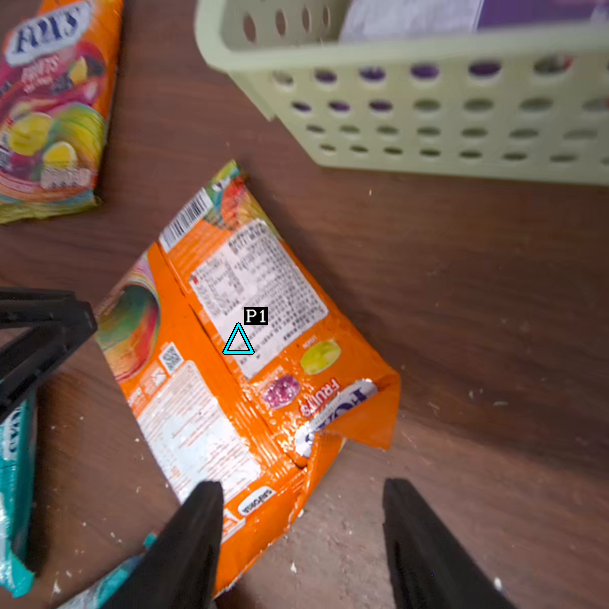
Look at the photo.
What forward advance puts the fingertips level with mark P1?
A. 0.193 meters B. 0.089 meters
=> B. 0.089 meters
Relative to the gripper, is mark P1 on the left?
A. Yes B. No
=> A. Yes
